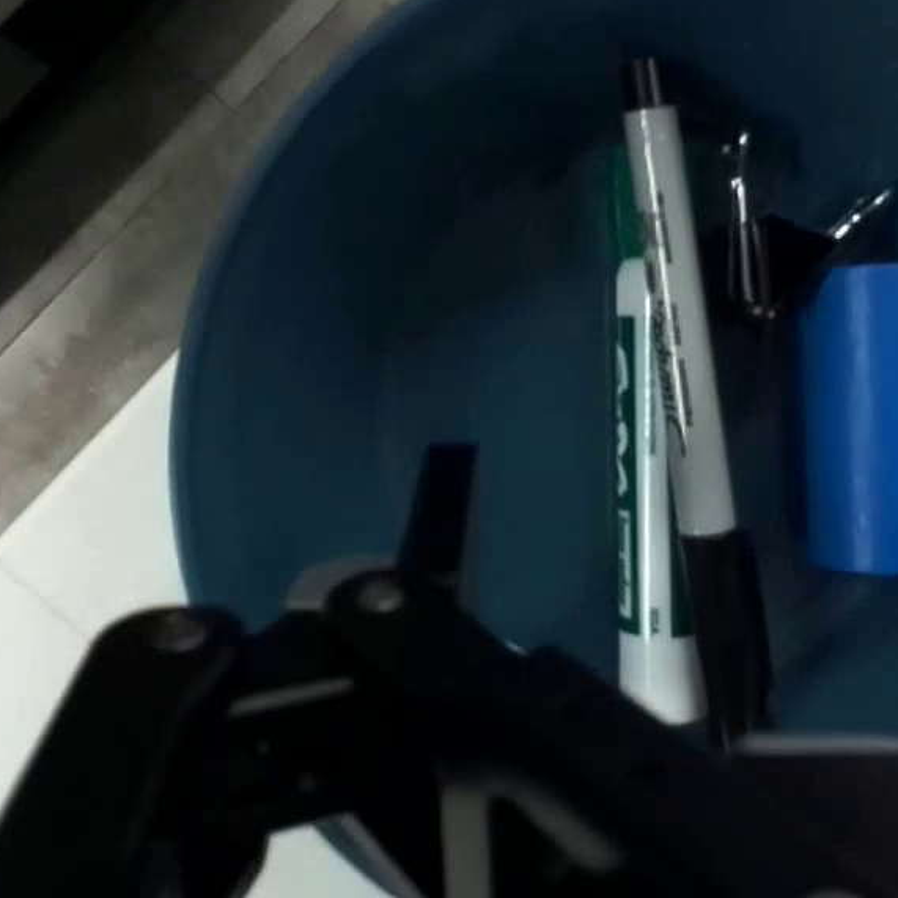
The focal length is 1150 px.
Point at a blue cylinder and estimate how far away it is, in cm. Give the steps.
Pixel: (873, 326)
Opposite edges: (872, 265), (883, 574)
Apparent size = √((883 − 872)² + (574 − 265)²) = 309 px
Real size ≈ 5.5 cm
Depth = focal length × real size / apparent size = 1150 × 5.5 / 309 = 20.5 cm
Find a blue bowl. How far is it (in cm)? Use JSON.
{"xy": [398, 329], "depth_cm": 22.1}
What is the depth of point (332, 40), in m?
1.02
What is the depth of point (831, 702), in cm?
22.1
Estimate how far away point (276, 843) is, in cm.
8.3
